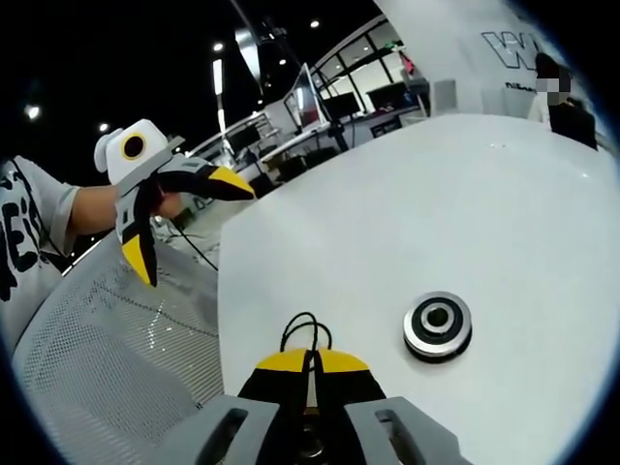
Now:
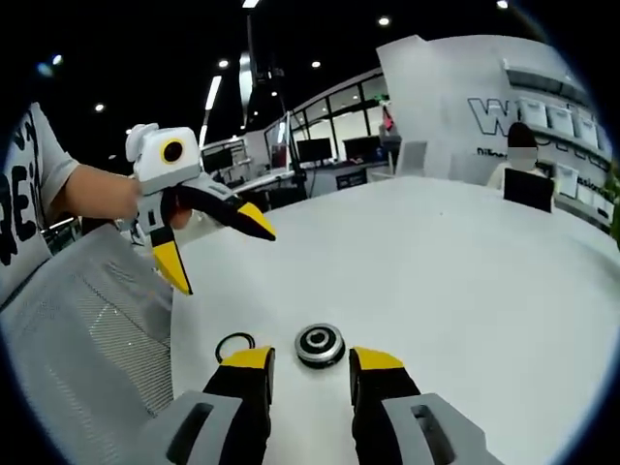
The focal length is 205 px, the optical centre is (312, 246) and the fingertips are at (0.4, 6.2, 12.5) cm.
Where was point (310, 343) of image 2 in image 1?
[426, 325]
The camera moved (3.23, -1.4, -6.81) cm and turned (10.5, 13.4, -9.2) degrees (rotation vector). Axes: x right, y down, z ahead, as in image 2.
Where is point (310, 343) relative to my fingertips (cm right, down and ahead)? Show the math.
Same point in image 1: (426, 325)
Lens distortion: too large to triangulate
Depth by eye ≈ 15.9 cm
Right of the camera ≈ -0.1 cm
Down from the camera ≈ 8.1 cm
Offset = (right, down, depth) − fingertips = (-0.1, 8.1, 15.9) − (0.4, 6.2, 12.5) = (-0.5, 1.9, 3.4) cm
Would the fingertips close on that exact spot? no
